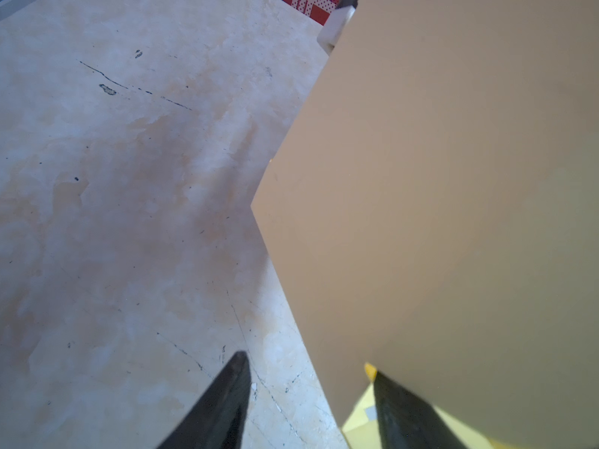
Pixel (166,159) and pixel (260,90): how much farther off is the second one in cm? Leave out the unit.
8.7
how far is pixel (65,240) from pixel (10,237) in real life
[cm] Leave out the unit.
4.2
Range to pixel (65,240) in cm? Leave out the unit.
27.1
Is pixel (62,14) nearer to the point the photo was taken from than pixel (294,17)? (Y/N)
Y
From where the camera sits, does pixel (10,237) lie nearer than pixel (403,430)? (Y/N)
N
